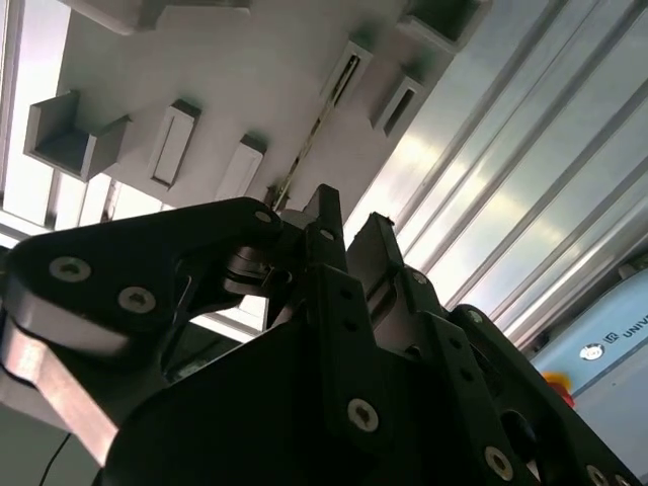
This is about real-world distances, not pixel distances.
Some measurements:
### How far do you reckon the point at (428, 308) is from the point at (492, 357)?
around 0.021 m

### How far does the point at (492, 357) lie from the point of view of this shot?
around 0.109 m

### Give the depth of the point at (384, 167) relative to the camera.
around 0.276 m

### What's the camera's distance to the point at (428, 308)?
around 0.113 m

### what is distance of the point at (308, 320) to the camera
around 0.090 m

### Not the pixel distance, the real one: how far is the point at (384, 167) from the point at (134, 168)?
around 0.173 m

